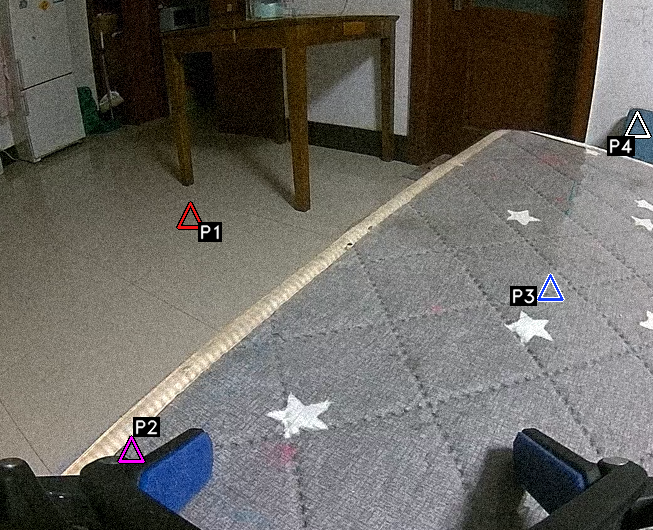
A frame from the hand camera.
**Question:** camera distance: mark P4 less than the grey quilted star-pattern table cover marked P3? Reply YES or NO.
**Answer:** NO

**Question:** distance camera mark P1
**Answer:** ~188.4 cm

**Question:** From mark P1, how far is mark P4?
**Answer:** ~168.4 cm

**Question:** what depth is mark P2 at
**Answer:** ~15.1 cm

